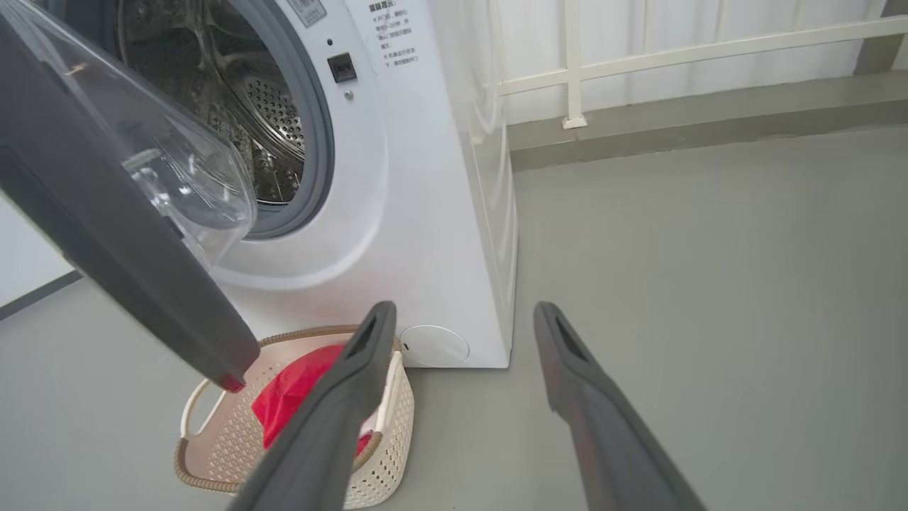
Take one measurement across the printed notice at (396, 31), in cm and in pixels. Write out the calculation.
Real span ≈ 3.1 cm
Edges: (376, 36), (412, 28)
Span in the image = √((412 - 376)² + (36 - 28)²) = 37 px
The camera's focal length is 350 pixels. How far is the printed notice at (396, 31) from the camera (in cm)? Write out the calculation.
Depth = focal length × real span / span in the image = 350 × 3.1 / 37 = 29.3 cm
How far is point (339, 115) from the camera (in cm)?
35.1
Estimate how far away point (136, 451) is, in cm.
64.7
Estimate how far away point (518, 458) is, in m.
0.48
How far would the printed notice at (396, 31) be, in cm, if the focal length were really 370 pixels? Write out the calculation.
Depth = focal length × real span / span in the image = 370 × 3.1 / 37 = 31.0 cm
